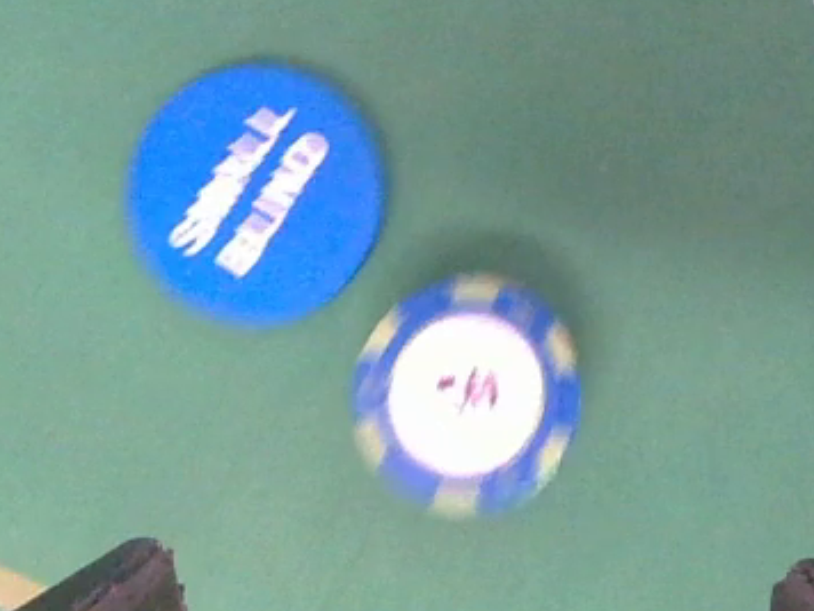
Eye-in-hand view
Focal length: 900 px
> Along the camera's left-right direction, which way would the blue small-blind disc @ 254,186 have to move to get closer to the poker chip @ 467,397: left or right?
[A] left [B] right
[B] right
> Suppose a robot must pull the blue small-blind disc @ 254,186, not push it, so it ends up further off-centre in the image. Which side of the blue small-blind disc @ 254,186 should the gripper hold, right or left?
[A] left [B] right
[A] left
